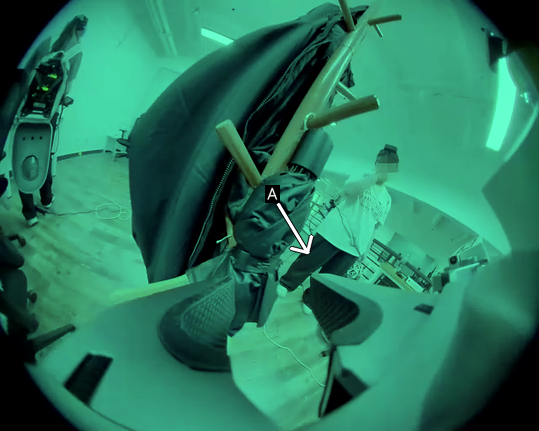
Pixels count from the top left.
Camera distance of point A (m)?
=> Roughly 1.078 m.
